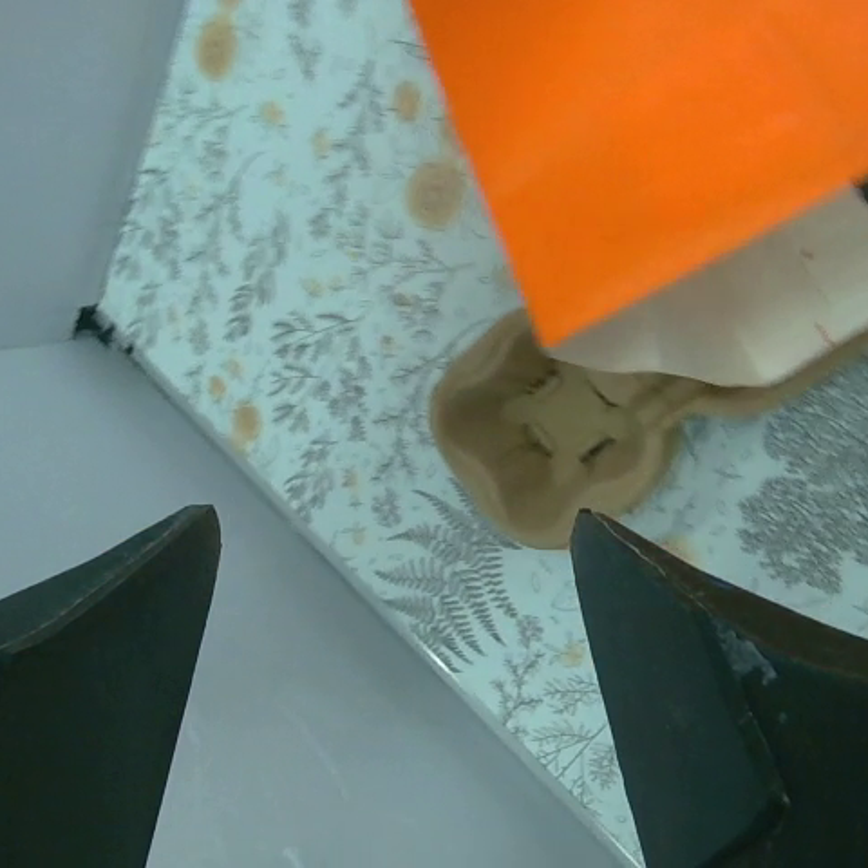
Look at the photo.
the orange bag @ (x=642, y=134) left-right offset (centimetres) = right by 5.8
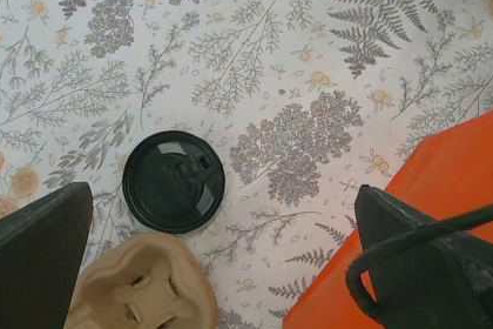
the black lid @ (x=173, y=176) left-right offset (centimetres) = left by 5.0
